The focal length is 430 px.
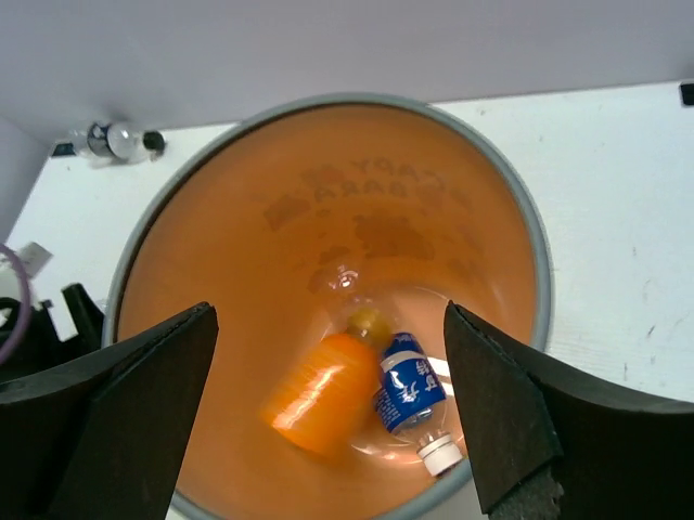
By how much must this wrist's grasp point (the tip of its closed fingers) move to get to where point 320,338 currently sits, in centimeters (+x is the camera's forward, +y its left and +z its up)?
(28.2, 2.1, -5.6)

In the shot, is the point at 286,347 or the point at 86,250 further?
the point at 86,250

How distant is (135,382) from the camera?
93mm

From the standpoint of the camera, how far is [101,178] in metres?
0.715

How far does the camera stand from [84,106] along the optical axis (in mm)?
688

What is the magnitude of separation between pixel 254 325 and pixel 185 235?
10.6 centimetres

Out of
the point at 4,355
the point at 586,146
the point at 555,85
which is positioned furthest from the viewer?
the point at 555,85

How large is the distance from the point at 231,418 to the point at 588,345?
31.9 cm

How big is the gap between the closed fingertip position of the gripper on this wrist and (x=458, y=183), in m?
0.150

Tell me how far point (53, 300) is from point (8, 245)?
0.188m

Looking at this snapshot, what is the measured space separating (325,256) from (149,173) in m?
0.424

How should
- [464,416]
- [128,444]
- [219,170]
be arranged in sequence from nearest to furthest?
[128,444], [464,416], [219,170]

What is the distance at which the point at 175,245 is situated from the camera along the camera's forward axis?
28.9cm

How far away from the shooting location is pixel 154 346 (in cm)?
10.3

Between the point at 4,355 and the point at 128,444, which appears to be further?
the point at 4,355

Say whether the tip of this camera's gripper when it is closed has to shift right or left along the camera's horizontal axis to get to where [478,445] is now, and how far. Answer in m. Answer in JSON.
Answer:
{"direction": "right", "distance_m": 0.041}

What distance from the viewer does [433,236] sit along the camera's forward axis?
361 millimetres

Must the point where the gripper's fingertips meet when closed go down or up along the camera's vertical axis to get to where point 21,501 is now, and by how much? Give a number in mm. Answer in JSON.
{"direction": "down", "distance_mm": 20}

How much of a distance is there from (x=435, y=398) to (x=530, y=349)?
262mm

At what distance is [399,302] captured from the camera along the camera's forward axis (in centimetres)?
44.6

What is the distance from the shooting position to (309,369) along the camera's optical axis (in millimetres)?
346

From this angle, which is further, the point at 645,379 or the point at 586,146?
the point at 586,146

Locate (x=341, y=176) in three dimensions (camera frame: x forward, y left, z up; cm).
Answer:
(32.2, 0.5, 6.9)

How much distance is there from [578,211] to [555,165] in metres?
0.064

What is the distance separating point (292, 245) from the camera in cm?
37.7

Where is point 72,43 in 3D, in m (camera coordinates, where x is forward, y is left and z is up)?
(0.569, 0.373, 0.302)

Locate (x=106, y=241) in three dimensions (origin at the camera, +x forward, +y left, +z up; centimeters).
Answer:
(64.6, 36.9, 3.9)
